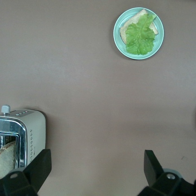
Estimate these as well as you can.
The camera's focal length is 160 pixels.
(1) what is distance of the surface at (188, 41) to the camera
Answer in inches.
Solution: 25 in.
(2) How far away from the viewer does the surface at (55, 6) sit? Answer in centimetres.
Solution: 64 cm.
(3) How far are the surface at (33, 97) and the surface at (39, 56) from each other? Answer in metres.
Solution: 0.17 m.
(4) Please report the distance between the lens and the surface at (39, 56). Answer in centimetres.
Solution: 66 cm.
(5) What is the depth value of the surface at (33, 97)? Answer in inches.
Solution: 27 in.
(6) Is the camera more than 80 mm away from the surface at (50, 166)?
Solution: Yes.
